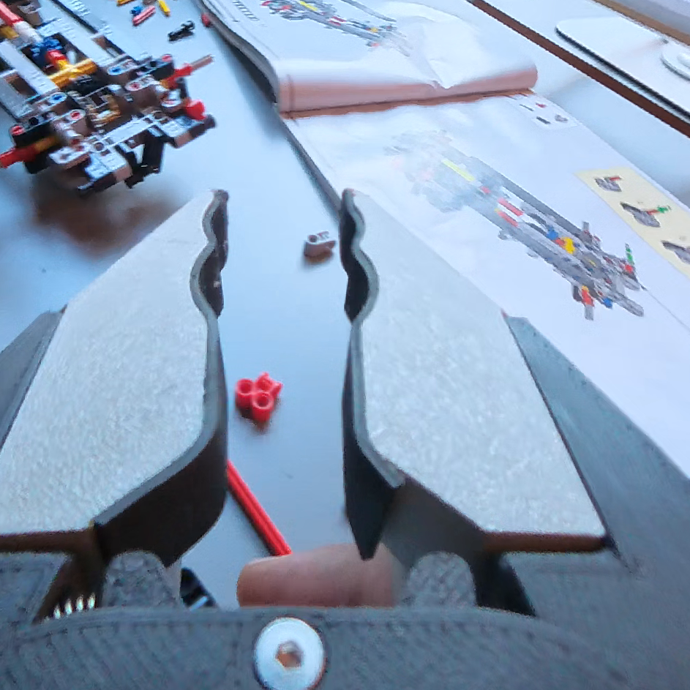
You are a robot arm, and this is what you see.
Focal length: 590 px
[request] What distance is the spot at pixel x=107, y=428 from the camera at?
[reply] The spot at pixel x=107, y=428 sits 75 millimeters from the camera.
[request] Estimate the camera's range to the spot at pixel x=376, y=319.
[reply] The spot at pixel x=376, y=319 sits 95 millimeters from the camera.
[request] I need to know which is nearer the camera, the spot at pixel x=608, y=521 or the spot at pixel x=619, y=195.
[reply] Of the spot at pixel x=608, y=521 and the spot at pixel x=619, y=195, the camera is closer to the spot at pixel x=608, y=521.
